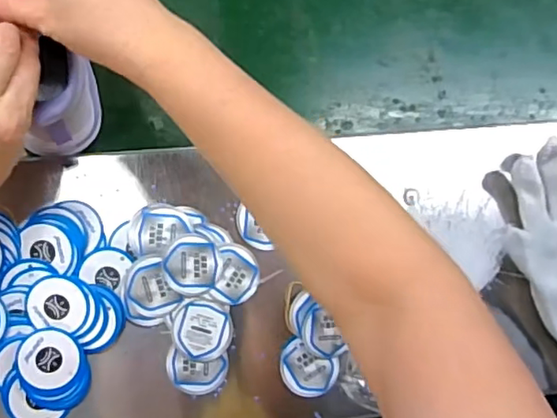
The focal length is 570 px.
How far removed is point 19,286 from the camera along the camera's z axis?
0.403m

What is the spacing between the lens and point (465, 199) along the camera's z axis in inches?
20.63

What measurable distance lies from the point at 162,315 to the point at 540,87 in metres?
0.413

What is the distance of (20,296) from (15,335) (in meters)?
0.030

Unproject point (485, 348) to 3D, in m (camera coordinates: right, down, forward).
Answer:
(0.097, 0.069, 0.291)

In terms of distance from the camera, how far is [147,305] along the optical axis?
430mm

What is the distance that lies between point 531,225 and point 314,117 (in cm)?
20.5

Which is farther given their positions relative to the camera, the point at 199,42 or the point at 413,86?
the point at 413,86

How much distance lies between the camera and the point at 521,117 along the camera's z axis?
1.913 ft

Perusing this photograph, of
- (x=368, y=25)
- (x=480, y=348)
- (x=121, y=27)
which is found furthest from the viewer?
(x=368, y=25)

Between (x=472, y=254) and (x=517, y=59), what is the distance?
8.12 inches

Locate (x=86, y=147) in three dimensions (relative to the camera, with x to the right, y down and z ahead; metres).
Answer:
(-0.161, -0.051, 0.462)

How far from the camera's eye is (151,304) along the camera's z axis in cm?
43.1

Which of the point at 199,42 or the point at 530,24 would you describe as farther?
the point at 530,24

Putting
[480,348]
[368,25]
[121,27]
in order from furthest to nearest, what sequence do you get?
[368,25]
[121,27]
[480,348]

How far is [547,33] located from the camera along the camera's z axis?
60.6 cm

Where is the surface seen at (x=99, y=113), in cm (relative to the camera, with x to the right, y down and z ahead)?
(-14.8, -7.8, 46.0)

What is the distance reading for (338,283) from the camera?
0.328m

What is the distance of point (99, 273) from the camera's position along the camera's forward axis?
42.3cm

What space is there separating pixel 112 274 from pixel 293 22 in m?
0.279

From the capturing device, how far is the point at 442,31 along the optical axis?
0.573 m

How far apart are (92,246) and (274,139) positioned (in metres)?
0.192
